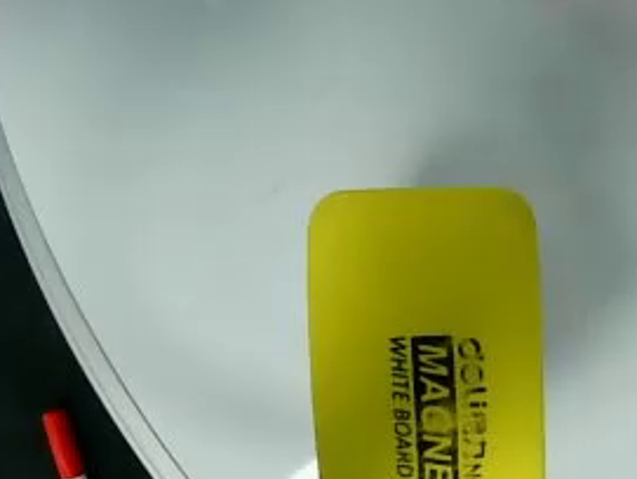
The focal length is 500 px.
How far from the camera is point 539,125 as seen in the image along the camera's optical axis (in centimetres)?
19.1

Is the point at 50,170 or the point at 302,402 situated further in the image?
the point at 50,170

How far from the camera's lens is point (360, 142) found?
0.687 ft

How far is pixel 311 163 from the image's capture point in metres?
0.214

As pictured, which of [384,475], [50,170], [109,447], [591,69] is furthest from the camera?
[50,170]

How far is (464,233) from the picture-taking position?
0.314 feet

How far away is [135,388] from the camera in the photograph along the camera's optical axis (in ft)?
0.735

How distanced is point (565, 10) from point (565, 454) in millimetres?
203

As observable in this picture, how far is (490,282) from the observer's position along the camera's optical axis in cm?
9.2

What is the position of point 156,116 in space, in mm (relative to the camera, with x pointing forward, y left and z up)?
(238, 84, 63)

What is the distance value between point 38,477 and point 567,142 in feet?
1.108

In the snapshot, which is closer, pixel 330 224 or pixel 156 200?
pixel 330 224

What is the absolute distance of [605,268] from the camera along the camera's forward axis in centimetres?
17.7

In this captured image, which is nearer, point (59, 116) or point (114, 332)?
point (114, 332)

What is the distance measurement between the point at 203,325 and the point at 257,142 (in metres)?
0.084

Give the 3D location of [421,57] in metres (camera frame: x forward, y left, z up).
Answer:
(0.208, -0.042, 0.082)

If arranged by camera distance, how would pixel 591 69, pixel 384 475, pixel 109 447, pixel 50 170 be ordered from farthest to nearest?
pixel 50 170 → pixel 109 447 → pixel 591 69 → pixel 384 475

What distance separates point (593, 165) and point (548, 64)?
5.0 cm

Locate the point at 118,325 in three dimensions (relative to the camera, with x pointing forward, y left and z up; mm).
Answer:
(230, 101, -38)

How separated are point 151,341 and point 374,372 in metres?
0.164

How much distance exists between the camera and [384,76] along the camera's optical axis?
21.1 cm

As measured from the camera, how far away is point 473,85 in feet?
0.658

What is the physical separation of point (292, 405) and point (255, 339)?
0.032 meters
